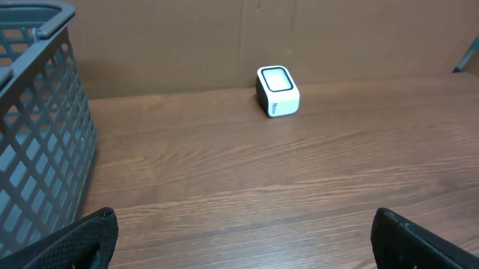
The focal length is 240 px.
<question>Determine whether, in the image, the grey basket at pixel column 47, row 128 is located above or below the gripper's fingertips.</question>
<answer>The grey basket at pixel column 47, row 128 appears above the gripper's fingertips in the image.</answer>
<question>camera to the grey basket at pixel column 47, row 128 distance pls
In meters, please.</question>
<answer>Depth: 0.308 m.</answer>
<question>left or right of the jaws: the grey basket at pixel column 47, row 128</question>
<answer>The answer is left.</answer>
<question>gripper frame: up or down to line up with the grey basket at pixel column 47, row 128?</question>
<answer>You'd move down.</answer>
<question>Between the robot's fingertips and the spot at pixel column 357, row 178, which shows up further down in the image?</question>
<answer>In the image, the robot's fingertips appear further down.</answer>
